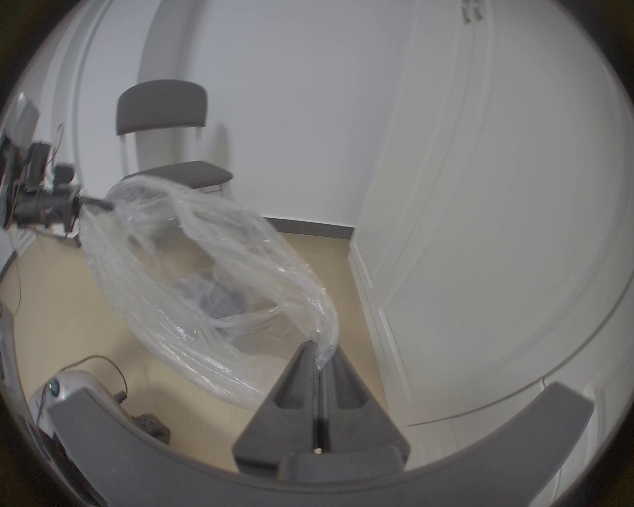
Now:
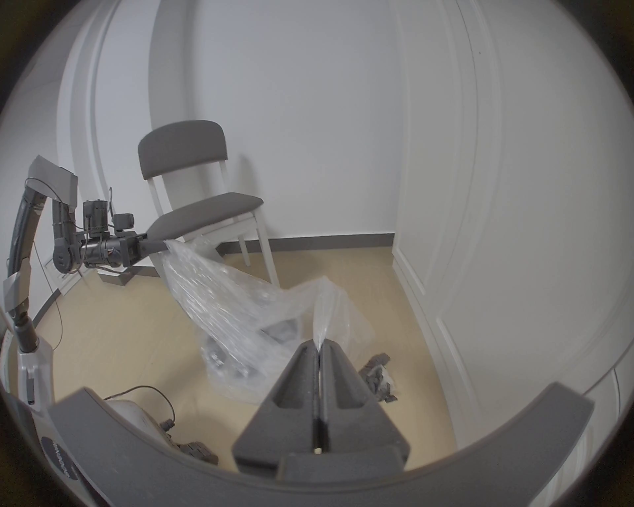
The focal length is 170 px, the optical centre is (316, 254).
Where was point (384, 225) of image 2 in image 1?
[346, 218]
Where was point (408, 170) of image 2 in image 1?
[377, 173]
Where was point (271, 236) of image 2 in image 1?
[234, 213]
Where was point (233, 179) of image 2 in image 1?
[206, 148]
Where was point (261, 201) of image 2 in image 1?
[230, 175]
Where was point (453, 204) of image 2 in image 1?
[409, 212]
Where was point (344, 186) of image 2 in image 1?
[315, 175]
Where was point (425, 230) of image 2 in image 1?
[381, 230]
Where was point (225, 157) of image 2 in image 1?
[203, 124]
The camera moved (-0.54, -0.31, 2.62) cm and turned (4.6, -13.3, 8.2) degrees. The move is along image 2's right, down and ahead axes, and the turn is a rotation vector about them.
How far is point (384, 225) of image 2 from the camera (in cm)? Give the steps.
Match in image 1: (346, 218)
Lens distortion: small
With the camera's turn undone = (346, 218) rotated by (-4.6, 13.3, -8.2) degrees = (383, 223)
Disparity in y = 223 - 225 = -2 px, too small to triangulate
Depth by eye ~ 96.4 cm
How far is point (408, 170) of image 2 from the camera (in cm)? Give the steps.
Match in image 1: (377, 173)
Lens distortion: too large to triangulate
Depth by eye ~ 55.7 cm
